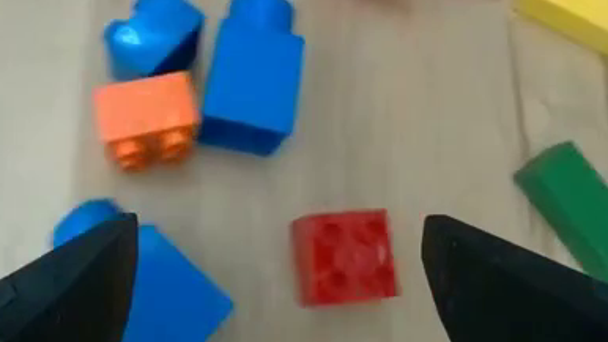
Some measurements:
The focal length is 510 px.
### In the left-right direction, how far is the green bar at (599, 230) from the fingers (mm)? A rough figure will do.
right by 135 mm

### In the left-right direction, how far is the orange block at (147, 111) from the fingers (mm)? A rough figure will do.
left by 39 mm

### How much farther forward along the gripper's axis is the orange block at (147, 111) than the fingertips (mm)? A rough figure will do.
67 mm

